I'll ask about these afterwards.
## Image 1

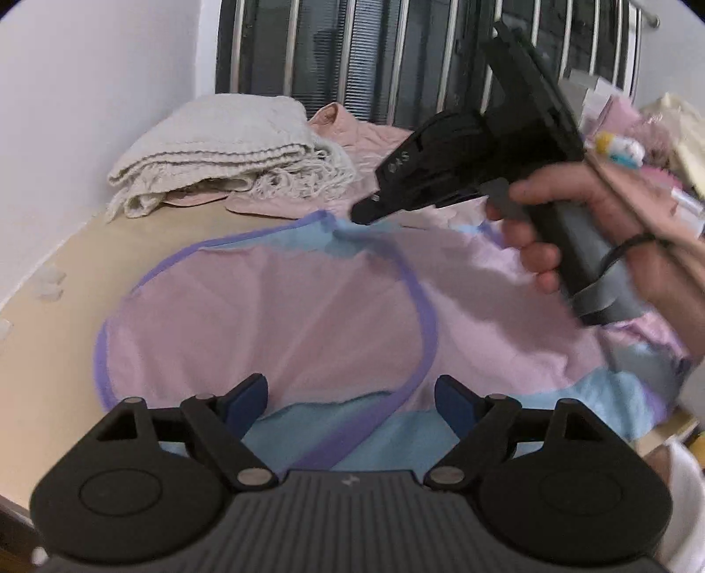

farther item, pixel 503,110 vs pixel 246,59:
pixel 246,59
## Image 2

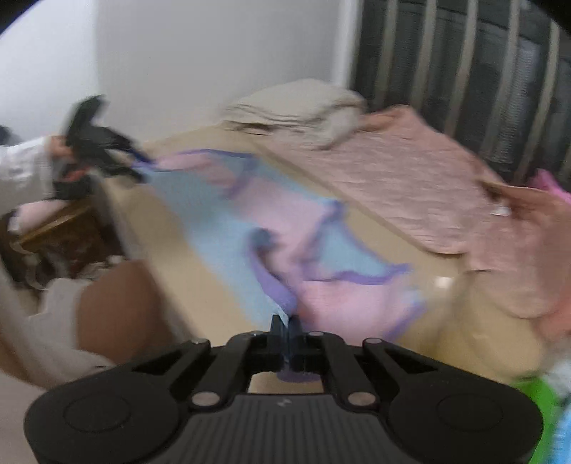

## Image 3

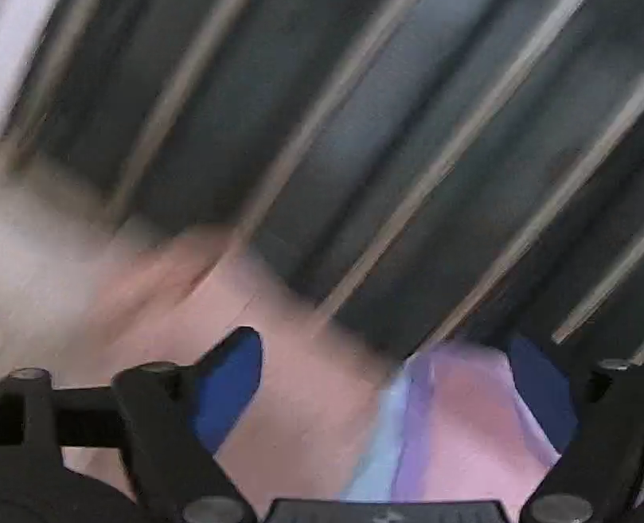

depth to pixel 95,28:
584 millimetres
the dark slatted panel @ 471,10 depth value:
554 millimetres
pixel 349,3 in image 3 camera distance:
548 millimetres
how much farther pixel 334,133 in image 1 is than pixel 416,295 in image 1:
454 millimetres
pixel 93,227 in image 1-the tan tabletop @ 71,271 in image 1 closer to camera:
the tan tabletop @ 71,271 in image 1
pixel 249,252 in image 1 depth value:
286 millimetres
